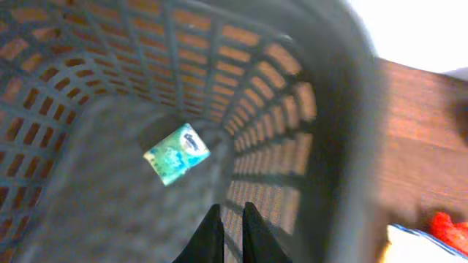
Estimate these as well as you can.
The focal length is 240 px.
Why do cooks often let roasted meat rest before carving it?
Resting helps the meat hold on to its juices when it is cut.

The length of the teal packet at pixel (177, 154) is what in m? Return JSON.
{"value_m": 0.071}

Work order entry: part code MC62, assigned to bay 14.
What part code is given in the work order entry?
MC62

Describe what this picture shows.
A close view into a dark basket with slotted sides shows a small teal and white item lying on the bottom, with a brown surface and some colourful things outside the basket at the right.

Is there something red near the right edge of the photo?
Yes, there is something red near the right edge, towards the bottom.

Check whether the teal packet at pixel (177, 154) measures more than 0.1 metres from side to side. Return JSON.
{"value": false}

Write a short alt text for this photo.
A small teal and white item at the bottom of a dark slotted basket.

